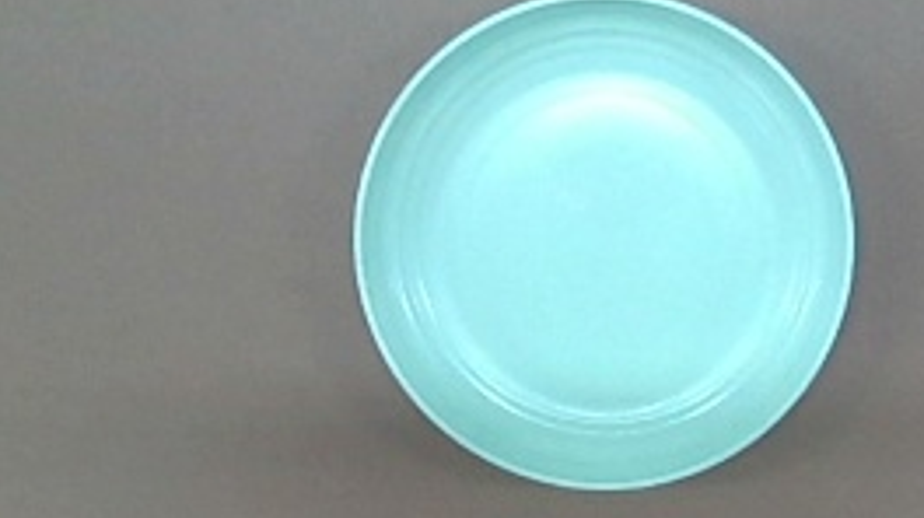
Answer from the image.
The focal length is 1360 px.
1. Find the true width of the green plate at (600,204). (Unit: cm) Round it.
20
